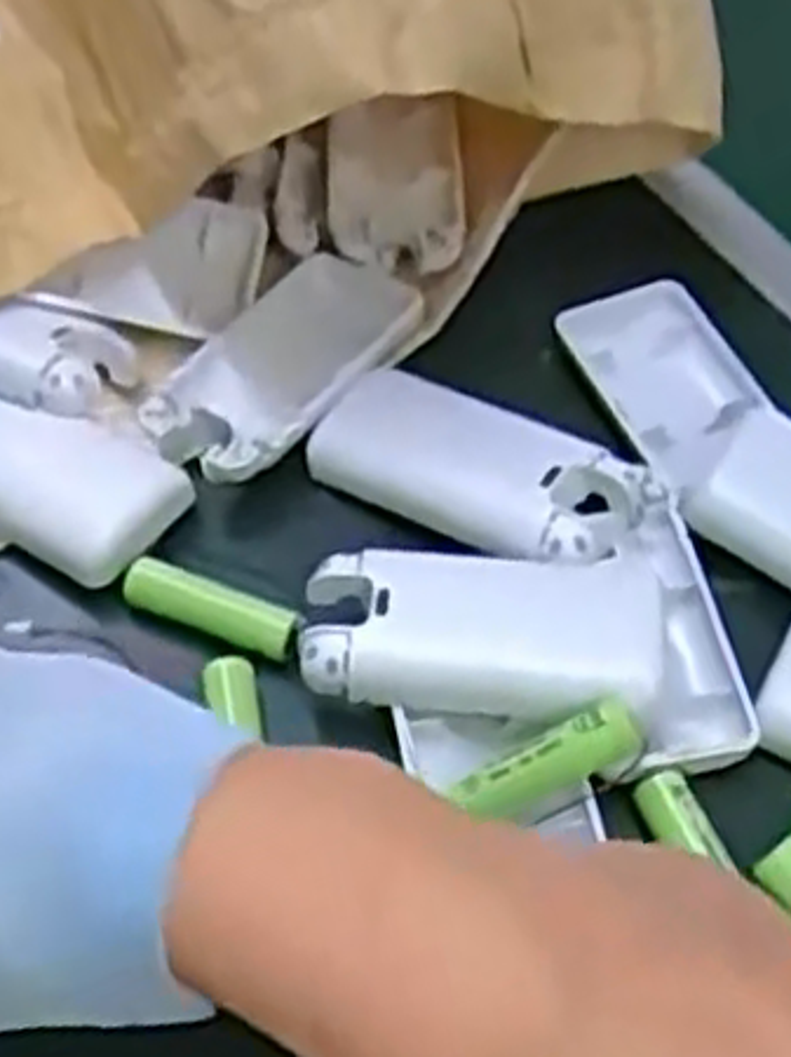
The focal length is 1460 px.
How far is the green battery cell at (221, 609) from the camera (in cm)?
40.3
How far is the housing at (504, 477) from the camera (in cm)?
42.3
